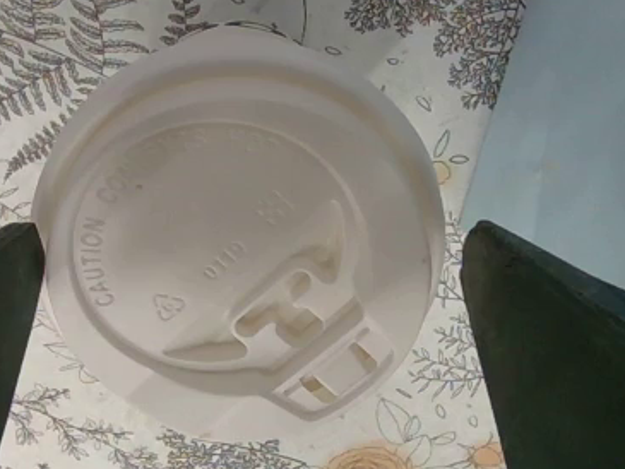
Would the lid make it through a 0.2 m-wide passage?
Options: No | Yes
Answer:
Yes
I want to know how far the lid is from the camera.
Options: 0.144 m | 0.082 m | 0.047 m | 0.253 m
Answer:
0.144 m
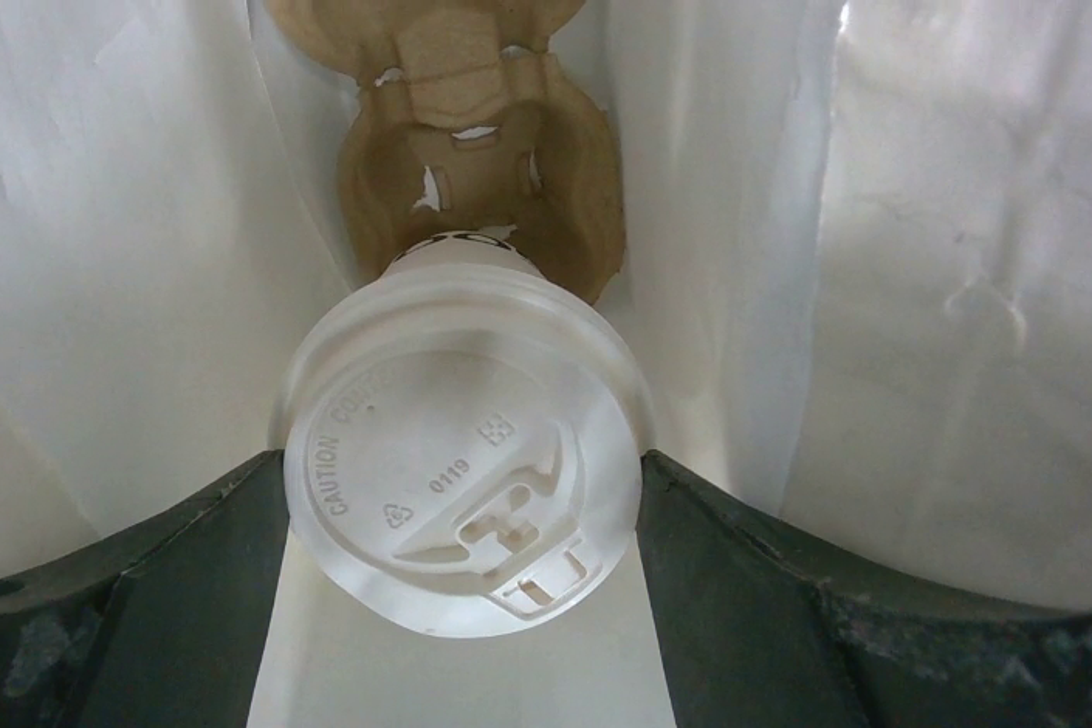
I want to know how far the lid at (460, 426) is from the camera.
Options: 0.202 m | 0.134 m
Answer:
0.134 m
